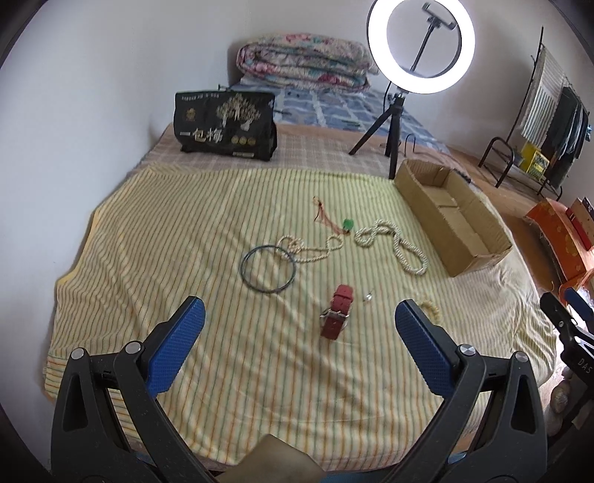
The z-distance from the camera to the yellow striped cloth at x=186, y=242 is 31 cm.
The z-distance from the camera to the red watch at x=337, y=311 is 22 cm.
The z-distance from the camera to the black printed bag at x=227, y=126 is 42 cm.
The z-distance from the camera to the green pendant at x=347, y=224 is 36 cm.
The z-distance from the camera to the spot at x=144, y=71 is 35 cm.
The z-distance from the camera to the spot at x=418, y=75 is 33 cm.
